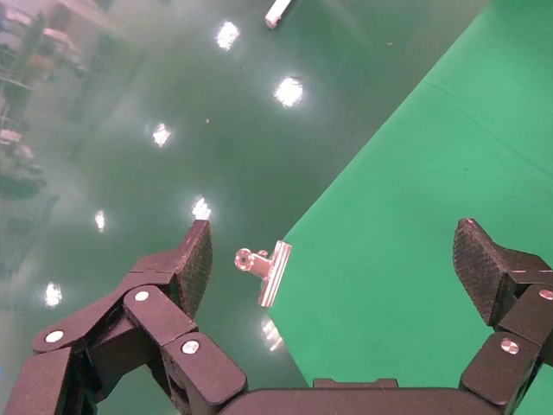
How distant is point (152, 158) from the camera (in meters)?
0.72

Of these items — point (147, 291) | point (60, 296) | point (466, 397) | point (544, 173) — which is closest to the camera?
point (466, 397)

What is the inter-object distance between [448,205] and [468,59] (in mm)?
142

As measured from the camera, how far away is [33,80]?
1176mm

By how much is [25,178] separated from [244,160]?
0.92m

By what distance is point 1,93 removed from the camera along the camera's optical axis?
1.27m

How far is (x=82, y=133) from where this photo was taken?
0.98 meters

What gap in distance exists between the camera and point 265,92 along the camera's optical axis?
537mm

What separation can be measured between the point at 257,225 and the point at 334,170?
13.0cm

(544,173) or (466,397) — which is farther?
(544,173)

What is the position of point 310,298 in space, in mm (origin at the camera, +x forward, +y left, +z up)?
(413, -38, -101)

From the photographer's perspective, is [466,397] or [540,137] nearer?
[466,397]

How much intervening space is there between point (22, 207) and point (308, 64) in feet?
3.33

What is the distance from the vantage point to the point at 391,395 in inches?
2.70

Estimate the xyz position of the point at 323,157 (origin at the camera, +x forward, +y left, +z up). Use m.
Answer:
(0.440, -0.056, 0.058)

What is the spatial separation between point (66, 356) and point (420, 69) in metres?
0.39

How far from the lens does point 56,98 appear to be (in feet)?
3.78

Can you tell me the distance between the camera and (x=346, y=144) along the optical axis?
0.42 metres

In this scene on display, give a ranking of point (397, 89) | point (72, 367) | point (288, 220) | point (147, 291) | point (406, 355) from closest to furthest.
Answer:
1. point (72, 367)
2. point (147, 291)
3. point (406, 355)
4. point (397, 89)
5. point (288, 220)

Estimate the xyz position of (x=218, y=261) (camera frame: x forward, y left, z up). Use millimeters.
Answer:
(534, 80, -76)

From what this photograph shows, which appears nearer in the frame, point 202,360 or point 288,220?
point 202,360

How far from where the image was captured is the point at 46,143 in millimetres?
1133

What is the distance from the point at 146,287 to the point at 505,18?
14.96 inches
